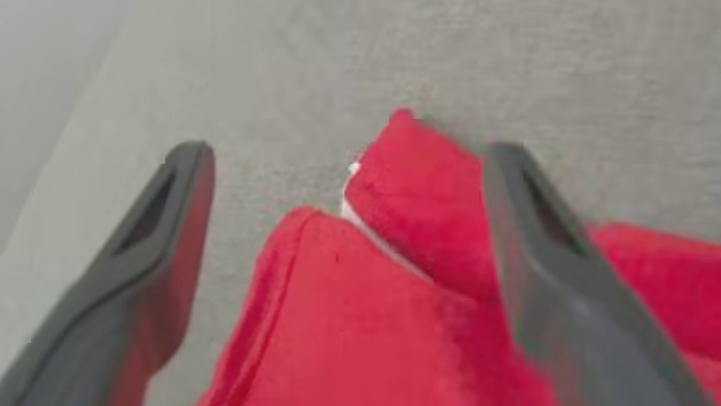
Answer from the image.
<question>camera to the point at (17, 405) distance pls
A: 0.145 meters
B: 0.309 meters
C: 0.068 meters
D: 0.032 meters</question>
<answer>C</answer>
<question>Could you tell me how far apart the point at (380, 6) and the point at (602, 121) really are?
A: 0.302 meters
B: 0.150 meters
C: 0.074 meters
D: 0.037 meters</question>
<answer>B</answer>
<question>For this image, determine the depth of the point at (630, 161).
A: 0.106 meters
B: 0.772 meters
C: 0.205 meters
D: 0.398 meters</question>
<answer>C</answer>
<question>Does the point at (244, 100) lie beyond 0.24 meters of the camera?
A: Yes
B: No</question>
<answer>A</answer>
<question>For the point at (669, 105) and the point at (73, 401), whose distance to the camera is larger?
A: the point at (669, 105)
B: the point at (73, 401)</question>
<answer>A</answer>
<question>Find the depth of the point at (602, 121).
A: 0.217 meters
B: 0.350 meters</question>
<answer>A</answer>
